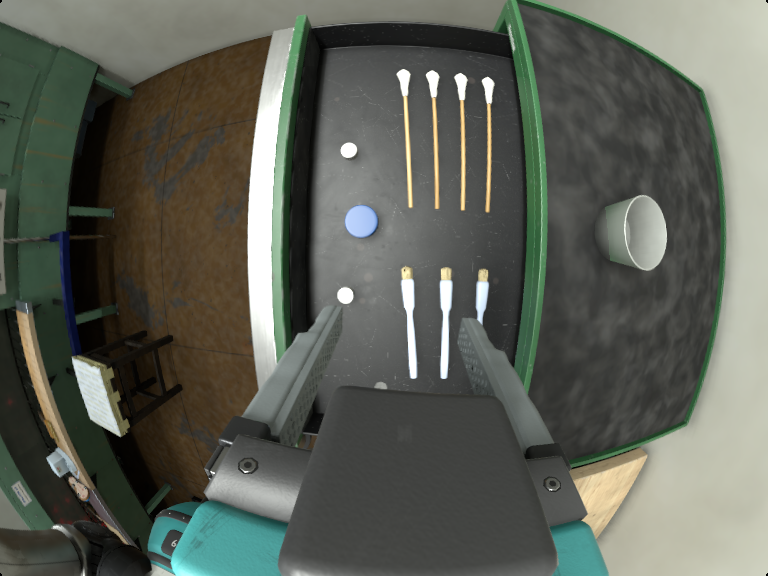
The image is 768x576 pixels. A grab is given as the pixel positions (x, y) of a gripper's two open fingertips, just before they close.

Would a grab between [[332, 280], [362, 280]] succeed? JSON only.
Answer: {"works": false, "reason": "slips"}

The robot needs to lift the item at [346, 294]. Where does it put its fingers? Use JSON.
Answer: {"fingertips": [[333, 293], [362, 293]]}

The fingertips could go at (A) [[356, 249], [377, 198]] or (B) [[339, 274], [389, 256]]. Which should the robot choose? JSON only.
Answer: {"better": "A", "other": "misses"}

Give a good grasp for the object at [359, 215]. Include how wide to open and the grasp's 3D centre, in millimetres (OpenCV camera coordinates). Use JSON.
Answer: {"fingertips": [[347, 240], [377, 203]], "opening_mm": 65, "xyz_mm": [-30, -90, 384]}

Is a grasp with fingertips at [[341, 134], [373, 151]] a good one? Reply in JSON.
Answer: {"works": false, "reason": "slips"}

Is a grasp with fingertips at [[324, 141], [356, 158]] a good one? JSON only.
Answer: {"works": false, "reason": "blocked"}

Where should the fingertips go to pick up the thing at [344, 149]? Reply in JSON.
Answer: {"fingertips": [[336, 155], [365, 151]]}

